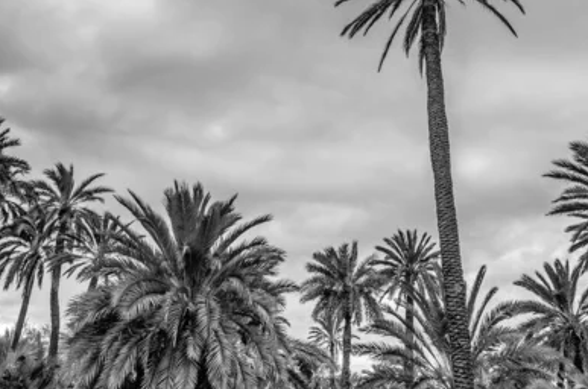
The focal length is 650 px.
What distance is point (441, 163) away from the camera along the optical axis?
20.2 m

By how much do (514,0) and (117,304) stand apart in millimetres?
16233

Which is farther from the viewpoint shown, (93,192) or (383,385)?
(93,192)

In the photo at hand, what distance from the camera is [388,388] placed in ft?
78.0

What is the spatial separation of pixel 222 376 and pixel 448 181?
8.79 metres

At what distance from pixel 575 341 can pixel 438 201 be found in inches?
798

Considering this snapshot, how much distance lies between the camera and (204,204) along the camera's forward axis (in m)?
21.6

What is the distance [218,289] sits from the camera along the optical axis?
2046cm

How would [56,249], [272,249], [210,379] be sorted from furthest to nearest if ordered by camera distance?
[56,249] > [272,249] > [210,379]

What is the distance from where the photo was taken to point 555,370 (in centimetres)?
2530

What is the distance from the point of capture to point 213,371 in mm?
18356

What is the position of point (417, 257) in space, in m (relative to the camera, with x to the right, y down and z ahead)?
(9.13, 4.66, 48.02)

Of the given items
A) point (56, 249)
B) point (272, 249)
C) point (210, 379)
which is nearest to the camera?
point (210, 379)

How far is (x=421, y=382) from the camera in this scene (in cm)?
2291

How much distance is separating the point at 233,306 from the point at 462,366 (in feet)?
23.6

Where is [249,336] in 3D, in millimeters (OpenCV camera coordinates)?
(-1302, 4246, 19842)

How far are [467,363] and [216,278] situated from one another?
7.98 metres

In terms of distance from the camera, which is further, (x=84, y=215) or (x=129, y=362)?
(x=84, y=215)

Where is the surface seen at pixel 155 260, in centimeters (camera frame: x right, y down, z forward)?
(-432, 206, 2084)

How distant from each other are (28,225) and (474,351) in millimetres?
30929

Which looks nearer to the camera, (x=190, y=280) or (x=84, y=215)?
(x=190, y=280)

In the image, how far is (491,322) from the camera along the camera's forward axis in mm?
23451

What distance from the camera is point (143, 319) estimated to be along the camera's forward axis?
793 inches
